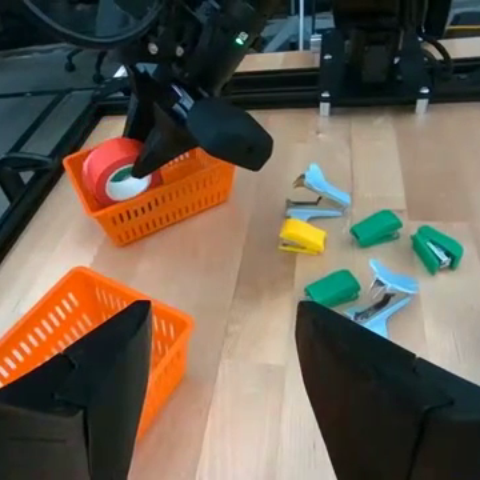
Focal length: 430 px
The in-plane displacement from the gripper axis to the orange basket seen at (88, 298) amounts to 8.4cm left and 9.9cm down.
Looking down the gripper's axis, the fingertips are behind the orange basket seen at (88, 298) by 20.6cm.
